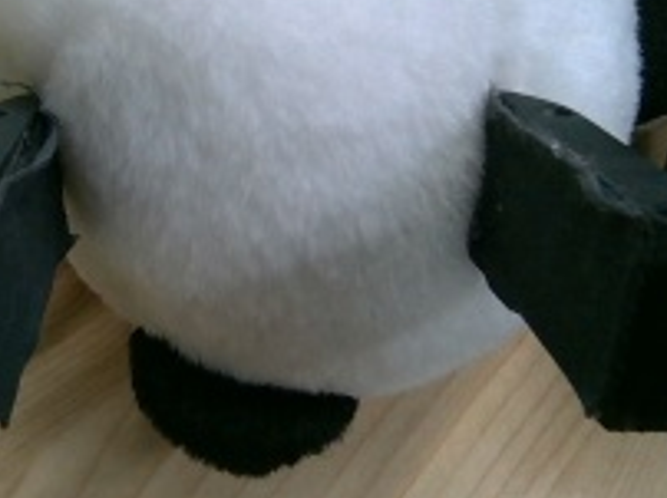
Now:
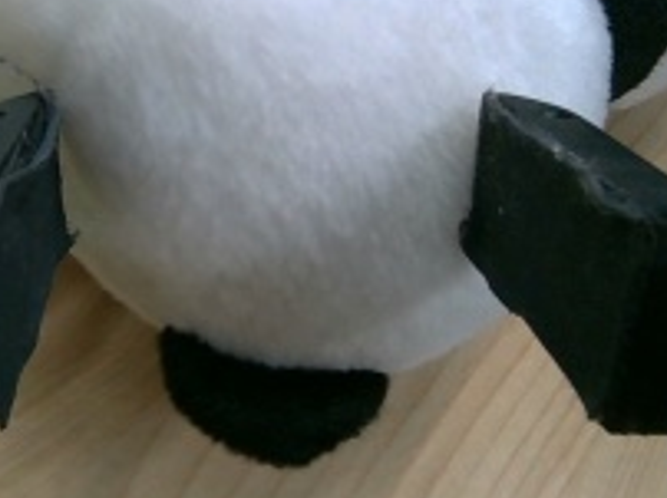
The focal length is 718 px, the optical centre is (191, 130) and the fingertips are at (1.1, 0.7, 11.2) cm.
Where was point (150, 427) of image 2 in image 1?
[122, 403]
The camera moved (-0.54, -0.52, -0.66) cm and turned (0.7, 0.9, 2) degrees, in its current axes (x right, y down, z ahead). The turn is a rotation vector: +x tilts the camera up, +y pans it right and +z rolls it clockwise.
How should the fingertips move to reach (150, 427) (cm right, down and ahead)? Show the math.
Match in image 1: (122, 403)
Lens distortion: small
With the camera's turn undone = (122, 403) rotated by (-0.7, -0.9, -2) degrees = (120, 416)
Parallax in x = 120 − 150 = -30 px
Pixels from centre = 120 − 191 = -71 px
Depth = (focal length × move right − pixels from centre × move ahead) ÷ parallax = (718 × (-0.54) − (-71) × (-0.66)) ÷ (-30) = (-387.72 − 46.86) ÷ (-30) = -434.58 ÷ (-30) = 14.5 cm
Right of the camera = (x − centre x) × depth ÷ focal length = (150 − 191) × 14.5 ÷ 718 = -0.8 cm
Down from the camera = (y − centre y) × depth ÷ focal length = (427 − 130) × 14.5 ÷ 718 = 6.0 cm
Offset = (right, down, depth) − fingertips = (-0.8, 6.0, 14.5) − (1.1, 0.7, 11.2) = (-1.9, 5.3, 3.3) cm
Is that point where the fingertips would close? no
